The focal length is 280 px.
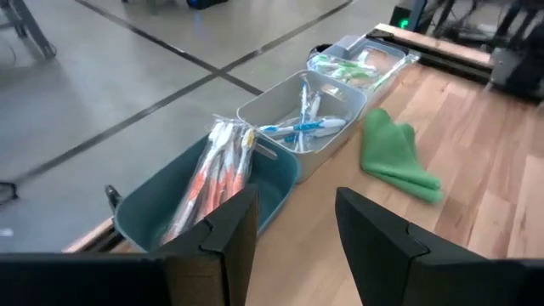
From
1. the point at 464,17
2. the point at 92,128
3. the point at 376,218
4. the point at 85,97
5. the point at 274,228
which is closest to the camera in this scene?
the point at 376,218

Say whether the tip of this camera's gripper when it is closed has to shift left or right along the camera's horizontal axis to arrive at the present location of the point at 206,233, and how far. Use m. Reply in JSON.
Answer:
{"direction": "left", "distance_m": 0.027}

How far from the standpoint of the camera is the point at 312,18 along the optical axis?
3.167m

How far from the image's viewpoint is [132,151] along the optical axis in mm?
1641

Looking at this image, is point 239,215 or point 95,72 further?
point 95,72

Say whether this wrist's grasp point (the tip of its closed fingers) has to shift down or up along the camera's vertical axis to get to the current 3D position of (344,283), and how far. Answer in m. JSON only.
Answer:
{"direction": "down", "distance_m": 0.136}

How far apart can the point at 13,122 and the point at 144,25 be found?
1.687 metres

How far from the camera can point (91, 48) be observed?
2552mm

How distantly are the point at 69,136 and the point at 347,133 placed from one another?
1.883 metres

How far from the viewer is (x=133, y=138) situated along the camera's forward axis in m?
1.724

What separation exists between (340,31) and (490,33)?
4.463 feet

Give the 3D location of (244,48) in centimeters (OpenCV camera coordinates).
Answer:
(-28.2, -103.1, 263.8)

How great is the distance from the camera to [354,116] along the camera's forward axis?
0.487 m

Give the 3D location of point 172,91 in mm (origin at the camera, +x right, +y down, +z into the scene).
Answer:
(-776, -489, 2097)

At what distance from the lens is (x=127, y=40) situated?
8.838 ft

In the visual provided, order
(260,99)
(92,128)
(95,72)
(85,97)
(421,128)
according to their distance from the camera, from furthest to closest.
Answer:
(95,72), (85,97), (92,128), (421,128), (260,99)

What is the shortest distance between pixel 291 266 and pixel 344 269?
6.7 cm

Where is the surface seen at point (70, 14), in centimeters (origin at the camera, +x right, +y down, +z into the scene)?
(-227.4, -157.0, 304.0)

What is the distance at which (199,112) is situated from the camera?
1.927 metres

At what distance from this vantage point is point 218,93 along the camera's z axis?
2105mm

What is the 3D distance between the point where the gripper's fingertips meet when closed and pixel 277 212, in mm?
261

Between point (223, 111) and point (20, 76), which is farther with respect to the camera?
point (20, 76)

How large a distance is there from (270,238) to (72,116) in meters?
2.048

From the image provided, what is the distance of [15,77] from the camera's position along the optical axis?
2.154 metres

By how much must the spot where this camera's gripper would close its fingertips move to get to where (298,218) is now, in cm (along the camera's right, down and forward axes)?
(2.5, 7.0, 28.2)

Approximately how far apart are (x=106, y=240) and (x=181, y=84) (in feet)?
6.586
